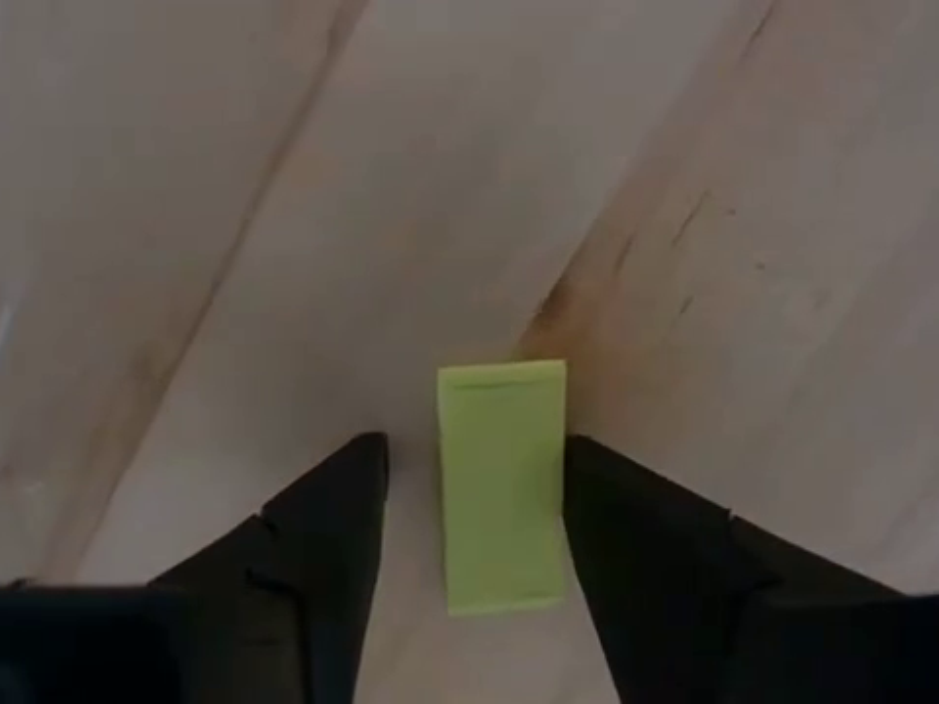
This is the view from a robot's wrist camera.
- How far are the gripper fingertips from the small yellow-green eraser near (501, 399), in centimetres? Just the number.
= 1.7
